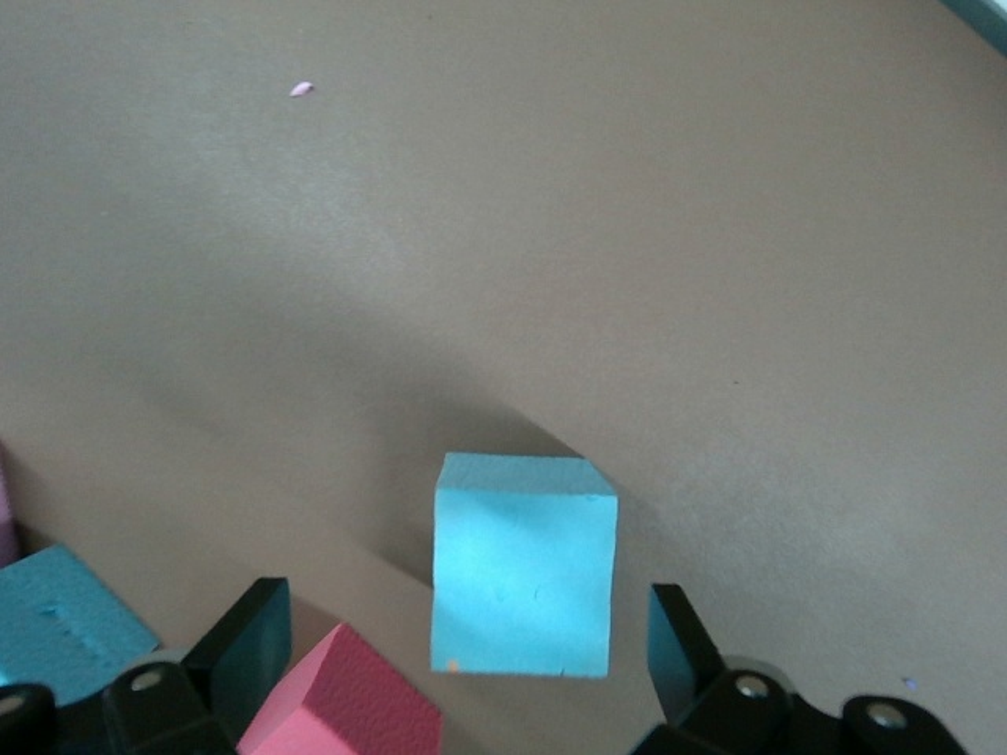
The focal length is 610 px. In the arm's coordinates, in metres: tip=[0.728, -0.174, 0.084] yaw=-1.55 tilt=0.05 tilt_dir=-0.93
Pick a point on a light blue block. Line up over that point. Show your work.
Light blue block: at (523, 522)
Spot straight below the gripper: (472, 573)
Error right in the picture ≈ 0.016 m
Error up in the picture ≈ 0.016 m
Picture right, in the arm's axes = (cos(yaw), sin(yaw)) = (cos(-1.55), sin(-1.55)) = (0.021, -1.000)
Picture up, in the arm's axes = (-sin(yaw), cos(yaw)) = (1.000, 0.021)
Move = error right × picture right + error up × picture up = 0.016 × (0.021, -1.000) + 0.016 × (1.000, 0.021) = (0.016, -0.016) m
Target = tip + move = (0.728, -0.174) + (0.016, -0.016) = (0.744, -0.190) m
Length of the move = √(0.016² + (-0.016)²) = 0.023 m
Lined up already (within 0.02 m)? 0.023 ≥ 0.02, so no
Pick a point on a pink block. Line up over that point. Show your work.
Pink block: at (343, 700)
Spot straight below the gripper: (472, 573)
Error right in the picture ≈ -0.048 m
Error up in the picture ≈ -0.054 m
Picture right, in the arm's axes = (cos(yaw), sin(yaw)) = (cos(-1.55), sin(-1.55)) = (0.021, -1.000)
Picture up, in the arm's axes = (-sin(yaw), cos(yaw)) = (1.000, 0.021)
Move = error right × picture right + error up × picture up = -0.048 × (0.021, -1.000) + (-0.054) × (1.000, 0.021) = (-0.055, 0.047) m
Target = tip + move = (0.728, -0.174) + (-0.055, 0.047) = (0.673, -0.127) m
Length of the move = √((-0.055)² + 0.047²) = 0.072 m
Lined up already (within 0.02 m)? 0.072 ≥ 0.02, so no
